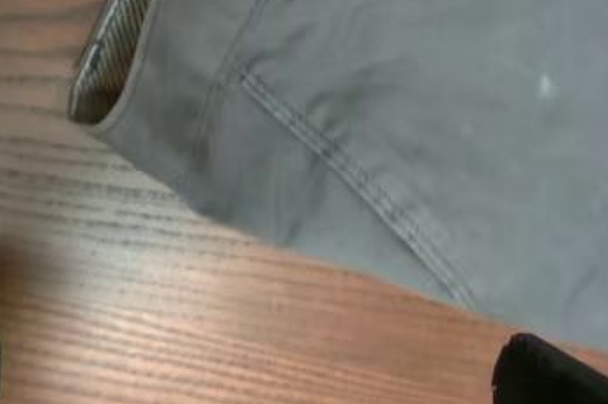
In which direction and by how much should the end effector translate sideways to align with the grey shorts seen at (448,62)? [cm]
Right: 7.4 centimeters.
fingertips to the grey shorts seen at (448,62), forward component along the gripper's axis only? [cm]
Approx. 13.8 centimeters.
